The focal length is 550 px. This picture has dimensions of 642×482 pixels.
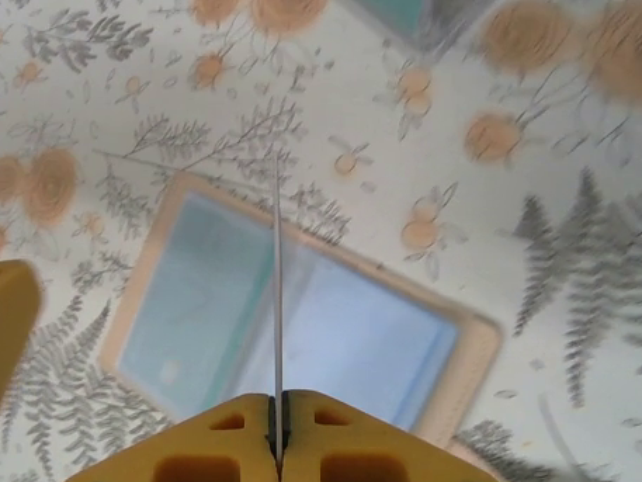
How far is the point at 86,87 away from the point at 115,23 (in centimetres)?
4.0

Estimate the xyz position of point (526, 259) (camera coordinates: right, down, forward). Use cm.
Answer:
(7.1, 0.6, 20.0)

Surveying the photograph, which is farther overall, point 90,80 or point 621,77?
point 90,80

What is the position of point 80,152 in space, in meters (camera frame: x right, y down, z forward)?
(-0.134, -0.049, 0.297)

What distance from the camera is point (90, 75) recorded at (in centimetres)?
30.0

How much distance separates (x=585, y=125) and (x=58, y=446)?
284 mm

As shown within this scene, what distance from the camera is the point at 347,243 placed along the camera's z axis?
22.7 centimetres

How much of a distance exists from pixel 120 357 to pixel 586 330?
19.8 centimetres

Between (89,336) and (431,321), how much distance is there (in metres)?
0.177

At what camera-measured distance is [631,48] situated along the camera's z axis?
7.59 inches

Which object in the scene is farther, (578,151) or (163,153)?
(163,153)

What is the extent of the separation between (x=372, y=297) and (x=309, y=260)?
30 millimetres

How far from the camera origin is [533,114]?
0.667 feet

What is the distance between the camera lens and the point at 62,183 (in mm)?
301

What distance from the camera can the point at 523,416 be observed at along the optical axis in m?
0.195

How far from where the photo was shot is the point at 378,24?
231 millimetres

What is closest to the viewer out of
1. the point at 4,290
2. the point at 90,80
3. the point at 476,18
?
the point at 4,290

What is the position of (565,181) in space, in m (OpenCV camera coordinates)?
(0.084, -0.021, 0.197)

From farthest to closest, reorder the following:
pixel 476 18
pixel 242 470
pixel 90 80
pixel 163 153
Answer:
1. pixel 90 80
2. pixel 163 153
3. pixel 476 18
4. pixel 242 470

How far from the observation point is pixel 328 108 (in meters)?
0.237

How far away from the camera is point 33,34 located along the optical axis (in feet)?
1.067

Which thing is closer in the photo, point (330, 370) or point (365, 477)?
point (365, 477)

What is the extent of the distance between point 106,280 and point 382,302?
14.9cm
